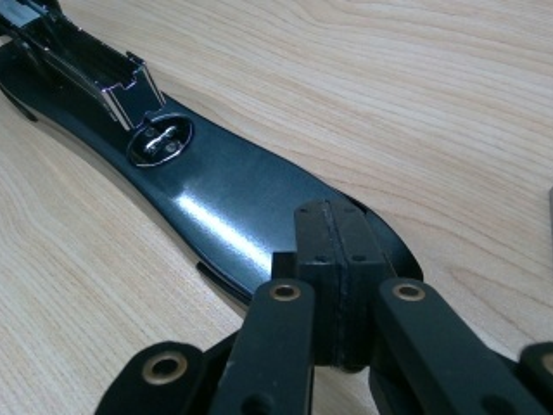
Operator: Depth of point (496, 30) minus depth of point (142, 189)? Use a full sentence.
Robot: Relative to the camera, point (496, 30) is deeper than point (142, 189) by 3.9 centimetres.
Operator: Measure the straight-line distance from point (142, 189) to the metal staple channel near (75, 59). Use a full sentence.
Robot: Between point (142, 189) and the metal staple channel near (75, 59), the distance is 5.4 centimetres.
Operator: Estimate the distance from the camera to point (474, 137). Use a full sentence.
Robot: The camera is separated from point (474, 137) by 14.8 centimetres.
Operator: I'm checking: the metal staple channel near (75, 59) further than 10 centimetres from the camera? (yes/no)
Robot: Yes
Operator: Compared with point (489, 329), is point (408, 85) farther from the camera? (yes/no)
Robot: Yes
Operator: Distance of point (253, 217) from camera < 6 centimetres? (yes/no)
Robot: No
Operator: Find the depth of point (315, 388). Use a full sentence.
Robot: Relative to the camera, point (315, 388) sits at a depth of 10.7 centimetres.
Operator: For the log: distance between point (253, 217) and point (489, 329)? Use a full sentence.
Robot: distance from point (253, 217) to point (489, 329) is roughly 8.1 centimetres
